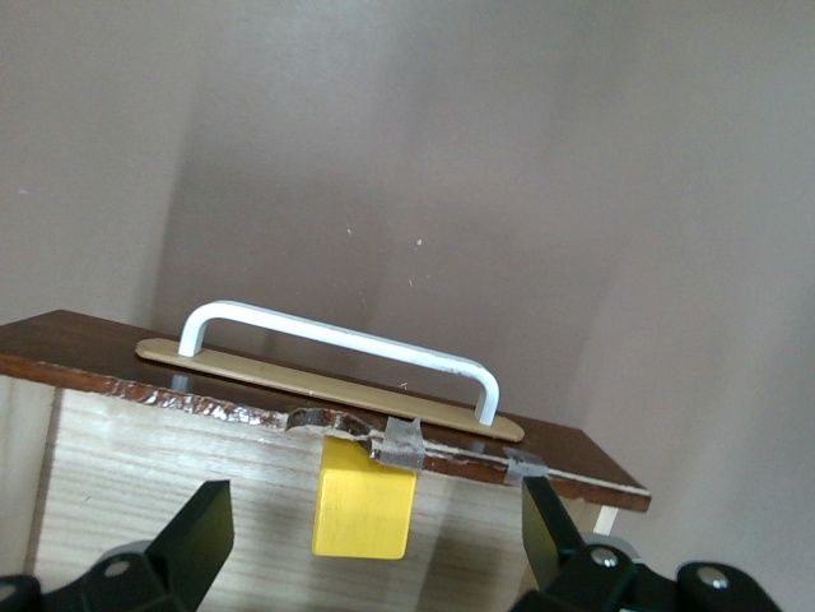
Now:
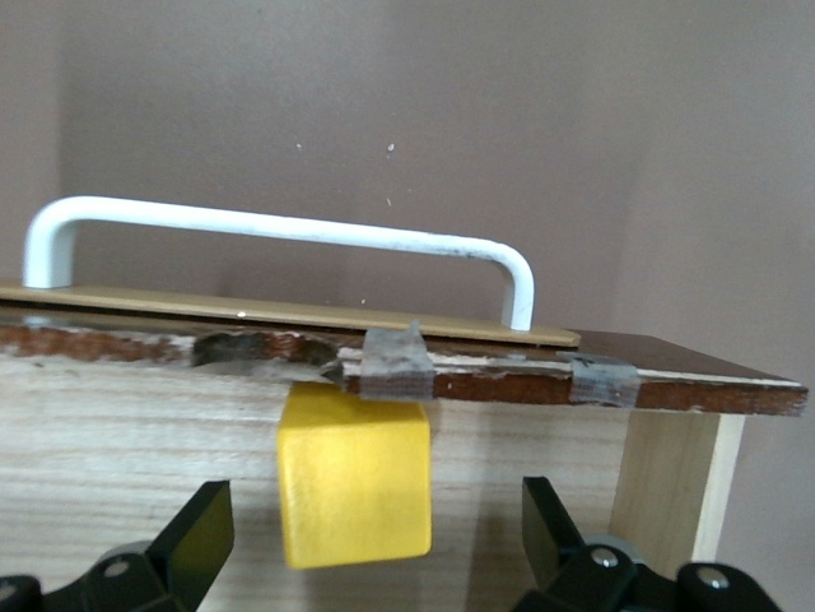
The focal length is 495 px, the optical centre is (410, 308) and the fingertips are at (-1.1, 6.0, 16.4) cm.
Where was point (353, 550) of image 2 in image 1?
[354, 549]
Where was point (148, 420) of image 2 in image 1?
[225, 437]
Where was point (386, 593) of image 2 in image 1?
[365, 579]
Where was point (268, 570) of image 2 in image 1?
[286, 550]
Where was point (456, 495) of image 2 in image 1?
[425, 519]
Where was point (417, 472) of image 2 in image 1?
[404, 508]
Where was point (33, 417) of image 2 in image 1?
[150, 424]
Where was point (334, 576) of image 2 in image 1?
[331, 561]
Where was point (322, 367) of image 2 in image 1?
[357, 437]
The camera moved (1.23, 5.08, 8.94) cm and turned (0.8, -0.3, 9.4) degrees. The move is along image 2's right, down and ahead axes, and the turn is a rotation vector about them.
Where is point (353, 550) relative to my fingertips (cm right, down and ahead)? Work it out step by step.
Match in image 1: (354, 549)
Lens distortion: small
Corrected for the turn = (354, 549) rotated by (-0.8, 0.3, -9.4) degrees = (397, 563)
Disparity in x = 397 - 353 = 44 px
Pixels from centre = 397 - 410 = -13 px
Depth = (focal length * move right - pixels from centre * move ahead) / disparity = (495 * 1.23 - (-13) * 8.94) / 44 = (608.85 - (-116.22)) / 44 = 725.07 / 44 = 16.5 cm
Right of the camera = (x - centre x) * depth / focal length = (353 - 410) * 16.5 / 495 = -1.9 cm
Down from the camera = (y - centre y) * depth / focal length = (550 - 308) * 16.5 / 495 = 8.1 cm
Offset = (right, down, depth) - fingertips = (-1.9, 8.1, 16.5) - (-1.1, 6.0, 16.4) = (-0.8, 2.1, 0.1) cm
If I closed now, would that point be between the fingertips? no
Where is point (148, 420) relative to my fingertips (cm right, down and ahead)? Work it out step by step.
Match in image 1: (225, 437)
Lens distortion: small
Corrected for the turn = (225, 437) rotated by (-0.8, 0.3, -9.4) degrees = (251, 473)
Disparity in x = 251 - 148 = 103 px
Pixels from centre = 251 - 410 = -159 px
Depth = (focal length * move right - pixels from centre * move ahead) / disparity = (495 * 1.23 - (-159) * 8.94) / 103 = (608.85 - (-1421.46)) / 103 = 2030.31 / 103 = 19.7 cm
Right of the camera ~ -10.6 cm
Down from the camera ~ 4.5 cm
Offset = (right, down, depth) - fingertips = (-10.6, 4.5, 19.7) - (-1.1, 6.0, 16.4) = (-9.5, -1.5, 3.3) cm
If I closed now, would that point be between the fingertips? no
